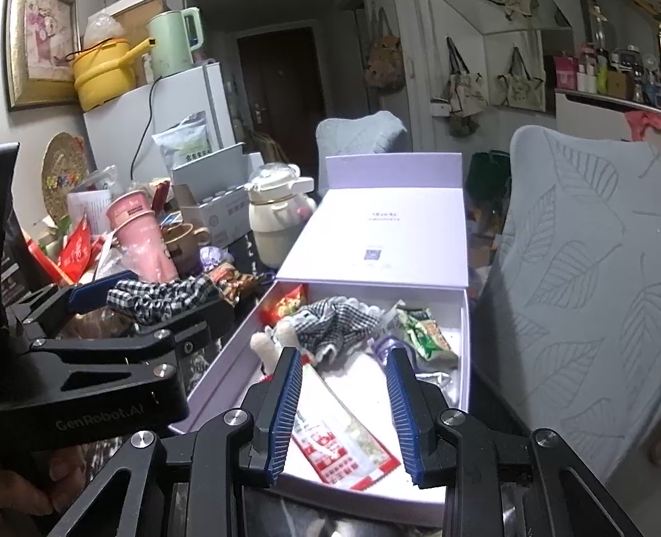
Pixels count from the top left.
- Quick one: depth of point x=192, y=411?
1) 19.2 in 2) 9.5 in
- 2
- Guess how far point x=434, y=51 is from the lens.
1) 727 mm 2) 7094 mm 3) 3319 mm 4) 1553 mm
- 4
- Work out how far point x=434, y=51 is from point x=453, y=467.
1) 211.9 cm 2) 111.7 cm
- 1
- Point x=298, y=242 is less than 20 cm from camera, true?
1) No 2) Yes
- 1
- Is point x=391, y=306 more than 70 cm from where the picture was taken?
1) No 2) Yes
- 1
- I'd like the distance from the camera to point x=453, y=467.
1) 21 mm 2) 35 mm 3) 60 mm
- 3
